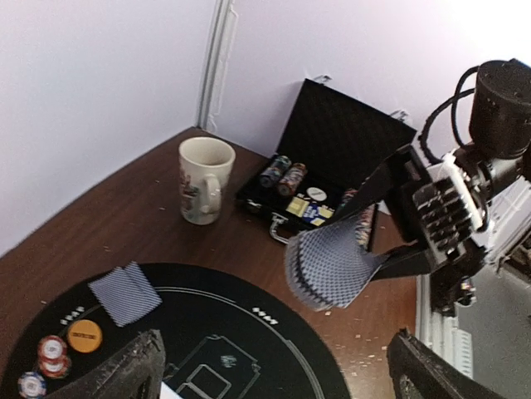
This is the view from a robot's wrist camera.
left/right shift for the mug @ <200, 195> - 12.6 cm to the left.
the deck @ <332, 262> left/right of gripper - Right.
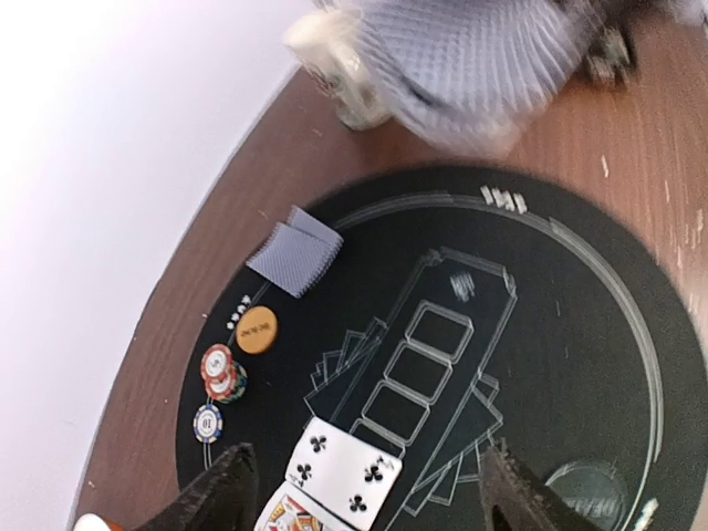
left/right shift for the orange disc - 11.3 cm to the left.
